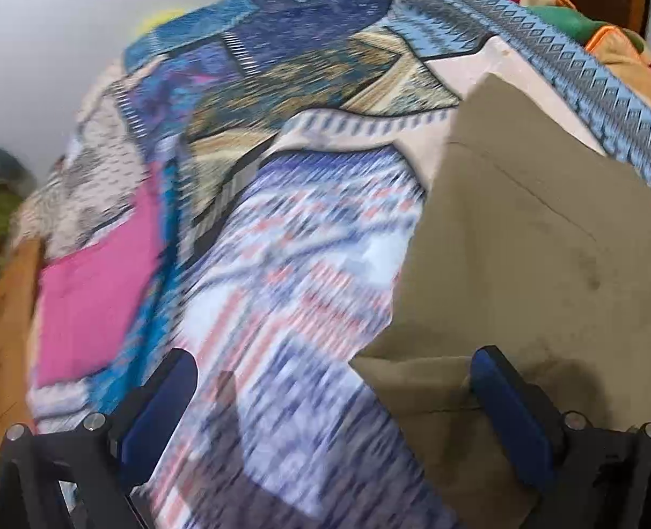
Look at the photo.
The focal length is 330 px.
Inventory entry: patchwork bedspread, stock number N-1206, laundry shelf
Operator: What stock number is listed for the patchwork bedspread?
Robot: The stock number listed is N-1206.
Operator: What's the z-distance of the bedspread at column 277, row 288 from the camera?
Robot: 0.132 m
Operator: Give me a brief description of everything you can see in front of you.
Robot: A bed-like surface is covered by a patchwork-patterned cloth in blues, whites, browns and pinks. A plain olive-brown piece of fabric lies on the right, and a pink cloth is on the left. My two gripper fingers with dark blue pads show at the bottom, and the view is somewhat blurry.
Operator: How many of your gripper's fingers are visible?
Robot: Two.
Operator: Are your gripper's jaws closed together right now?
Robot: No, they're apart.
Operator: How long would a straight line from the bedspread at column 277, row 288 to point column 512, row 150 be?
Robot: 0.139 m
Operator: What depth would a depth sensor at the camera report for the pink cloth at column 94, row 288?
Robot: 0.281 m
